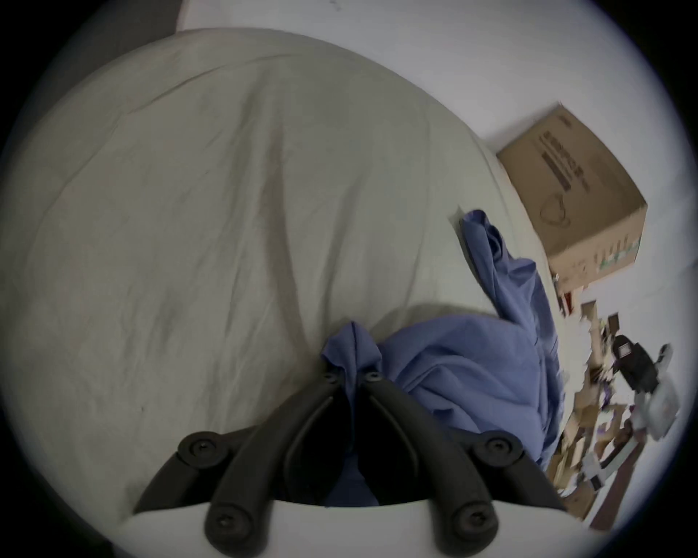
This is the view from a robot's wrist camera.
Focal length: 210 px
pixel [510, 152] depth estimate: 65.4 centimetres
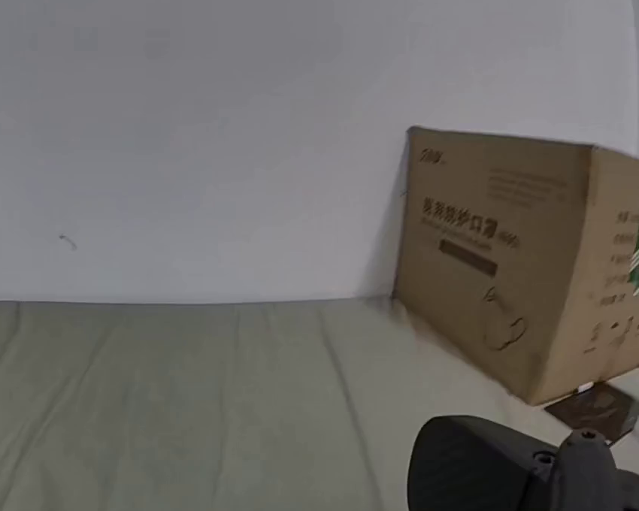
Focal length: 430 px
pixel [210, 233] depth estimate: 107.1 centimetres
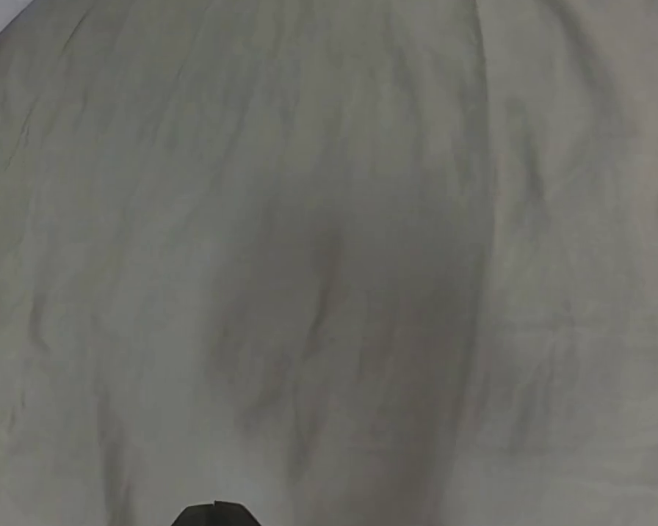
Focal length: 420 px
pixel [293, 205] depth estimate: 22.2 centimetres
